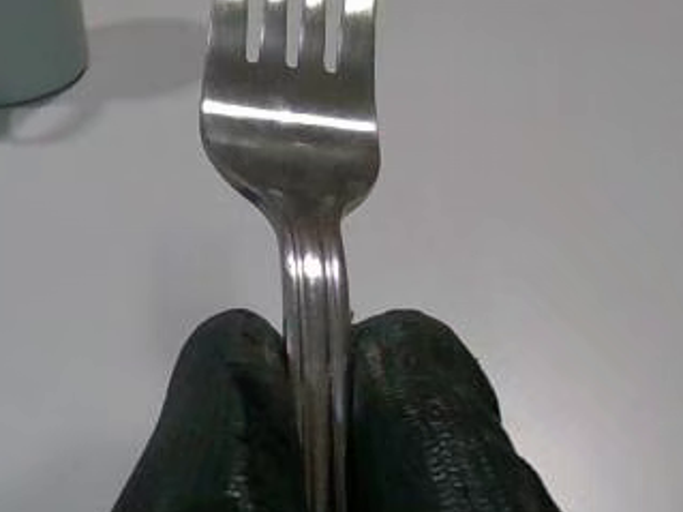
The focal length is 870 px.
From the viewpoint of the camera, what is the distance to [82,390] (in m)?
0.244

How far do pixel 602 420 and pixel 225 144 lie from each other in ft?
0.526

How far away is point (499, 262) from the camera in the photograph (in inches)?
11.42

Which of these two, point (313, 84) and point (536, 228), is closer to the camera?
point (313, 84)

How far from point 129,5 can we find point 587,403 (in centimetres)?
31.2

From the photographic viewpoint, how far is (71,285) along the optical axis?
0.279 meters

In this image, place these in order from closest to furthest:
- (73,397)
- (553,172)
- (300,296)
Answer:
(300,296)
(73,397)
(553,172)

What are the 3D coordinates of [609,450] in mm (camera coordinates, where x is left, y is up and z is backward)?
(-68, -50, -232)

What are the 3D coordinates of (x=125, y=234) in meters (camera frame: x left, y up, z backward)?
(0.076, 0.008, -0.301)

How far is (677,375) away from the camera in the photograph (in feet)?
0.832

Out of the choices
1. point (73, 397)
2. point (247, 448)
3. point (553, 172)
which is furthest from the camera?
point (553, 172)

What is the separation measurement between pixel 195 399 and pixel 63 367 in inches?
7.43

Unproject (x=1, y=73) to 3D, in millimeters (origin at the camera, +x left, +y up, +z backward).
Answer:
(141, 75, -350)

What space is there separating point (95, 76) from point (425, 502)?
0.356 meters

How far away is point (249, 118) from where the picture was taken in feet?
0.393

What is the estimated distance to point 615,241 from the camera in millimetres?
299

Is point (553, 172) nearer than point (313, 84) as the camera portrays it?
No

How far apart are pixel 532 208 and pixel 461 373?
0.780 feet

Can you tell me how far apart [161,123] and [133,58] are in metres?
0.060

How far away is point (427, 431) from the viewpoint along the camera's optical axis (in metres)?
0.072

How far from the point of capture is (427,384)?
0.256ft

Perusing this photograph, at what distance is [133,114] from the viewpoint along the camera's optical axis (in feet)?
1.188

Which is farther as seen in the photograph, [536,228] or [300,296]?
[536,228]
